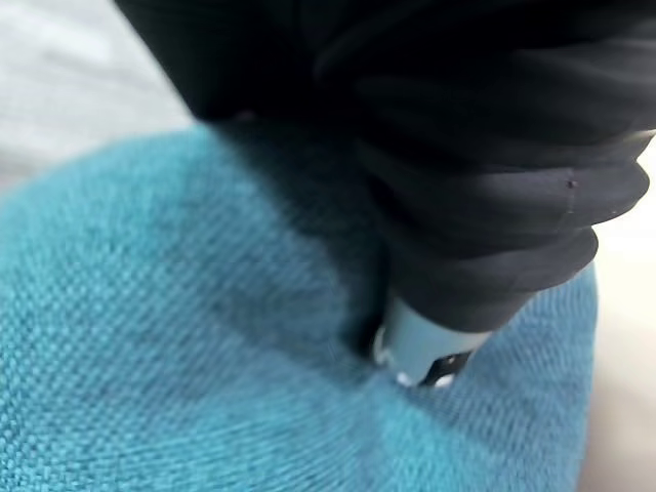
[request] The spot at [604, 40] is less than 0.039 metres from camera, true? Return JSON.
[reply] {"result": false}
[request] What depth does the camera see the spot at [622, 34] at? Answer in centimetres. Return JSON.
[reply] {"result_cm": 6.3}
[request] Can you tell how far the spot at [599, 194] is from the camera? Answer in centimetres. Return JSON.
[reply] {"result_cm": 8.3}
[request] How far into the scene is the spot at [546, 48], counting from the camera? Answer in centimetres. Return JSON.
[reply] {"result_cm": 6.7}
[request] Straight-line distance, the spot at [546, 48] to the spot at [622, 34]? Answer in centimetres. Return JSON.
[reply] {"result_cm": 1.4}
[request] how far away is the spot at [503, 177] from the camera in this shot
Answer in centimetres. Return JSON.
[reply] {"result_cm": 8.0}
